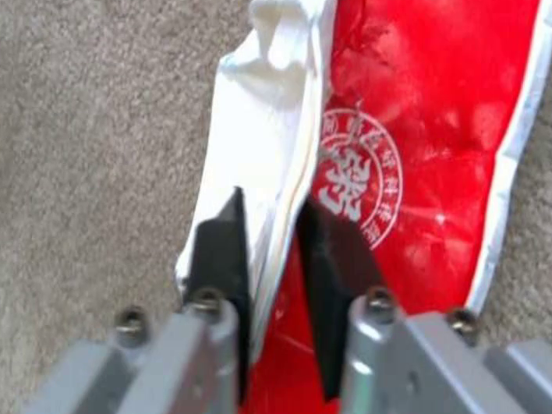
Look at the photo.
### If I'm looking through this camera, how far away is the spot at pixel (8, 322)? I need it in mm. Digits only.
182

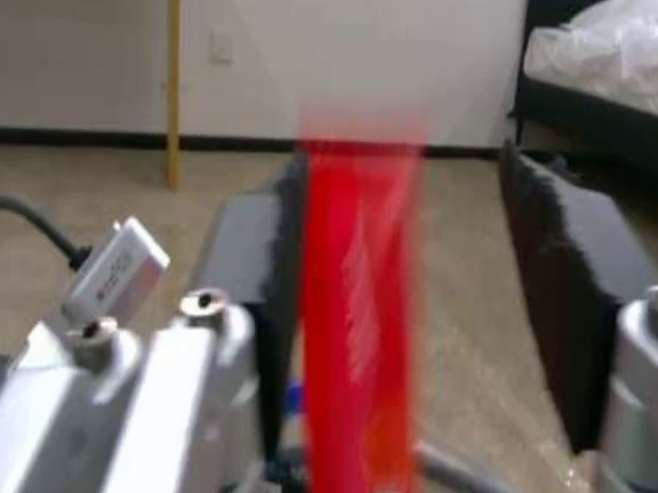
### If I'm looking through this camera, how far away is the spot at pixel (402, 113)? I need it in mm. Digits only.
2529

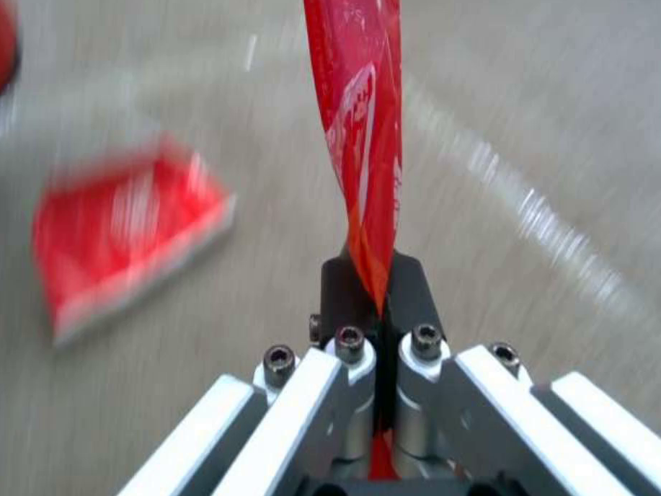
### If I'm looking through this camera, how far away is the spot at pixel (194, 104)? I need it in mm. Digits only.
550

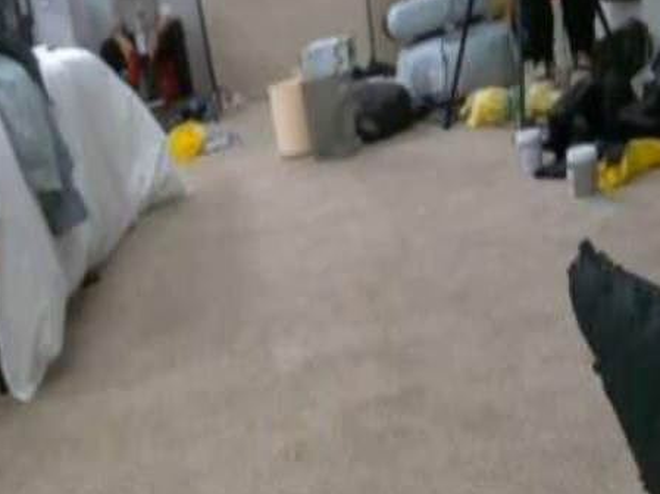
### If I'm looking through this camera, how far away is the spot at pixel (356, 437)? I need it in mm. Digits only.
1155

